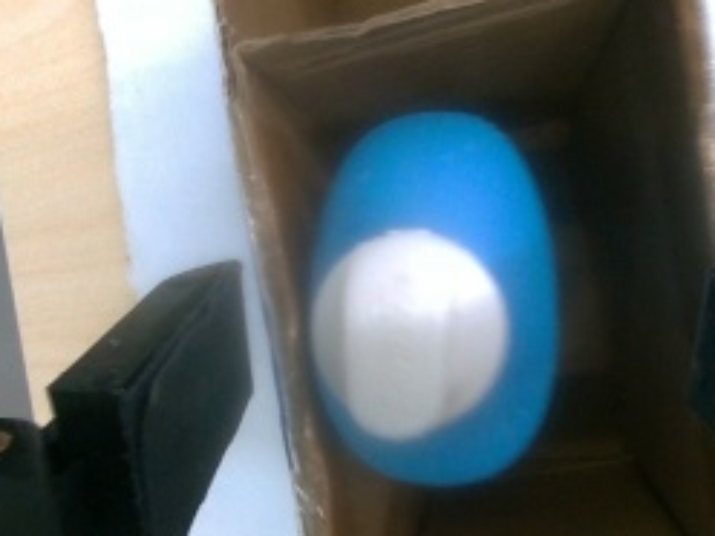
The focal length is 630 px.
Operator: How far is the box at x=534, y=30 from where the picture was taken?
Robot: 158 millimeters
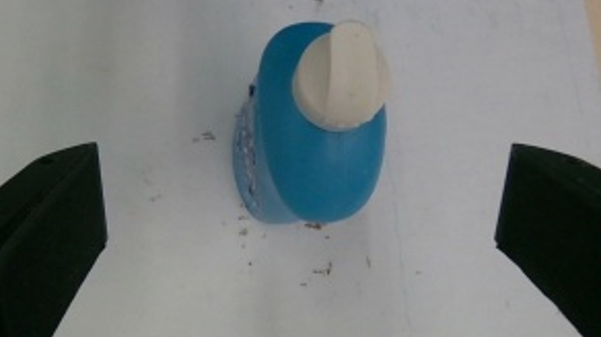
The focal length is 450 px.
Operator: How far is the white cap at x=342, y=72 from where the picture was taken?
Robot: 144 millimeters
